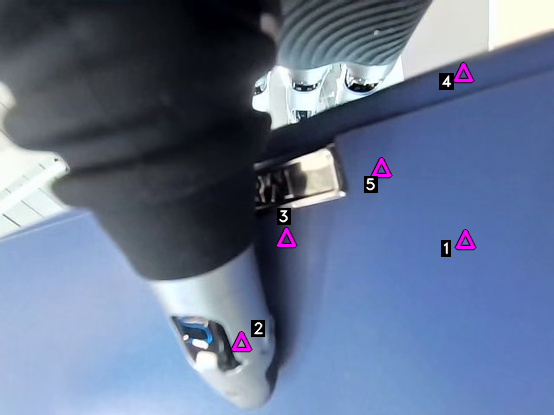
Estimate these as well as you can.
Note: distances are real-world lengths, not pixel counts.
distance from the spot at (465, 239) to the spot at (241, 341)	0.06 metres.
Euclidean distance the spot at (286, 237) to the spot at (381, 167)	0.03 metres.
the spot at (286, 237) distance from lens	0.08 metres.
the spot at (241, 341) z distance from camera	0.07 metres.
